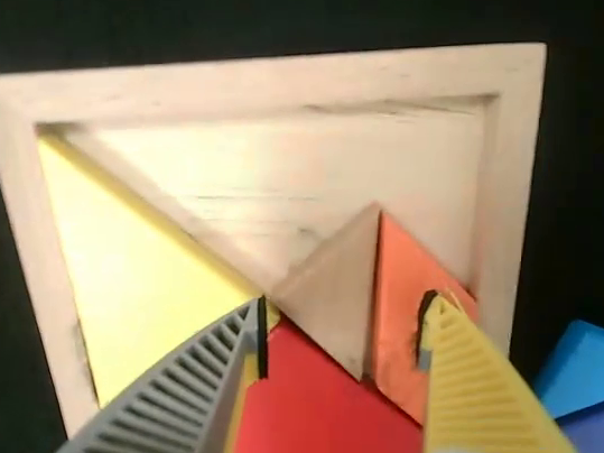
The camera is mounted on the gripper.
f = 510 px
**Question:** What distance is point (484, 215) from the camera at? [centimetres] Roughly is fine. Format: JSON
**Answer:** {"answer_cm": 13}

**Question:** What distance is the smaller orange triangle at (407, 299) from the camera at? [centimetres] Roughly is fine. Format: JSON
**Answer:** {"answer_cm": 13}

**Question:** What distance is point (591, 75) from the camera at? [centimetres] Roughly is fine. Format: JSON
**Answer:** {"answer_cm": 12}

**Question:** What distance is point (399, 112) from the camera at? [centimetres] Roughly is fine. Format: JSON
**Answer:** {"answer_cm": 12}

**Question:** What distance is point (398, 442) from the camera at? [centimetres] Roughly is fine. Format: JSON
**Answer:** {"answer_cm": 15}

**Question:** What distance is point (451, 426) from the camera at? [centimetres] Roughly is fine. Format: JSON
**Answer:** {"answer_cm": 9}

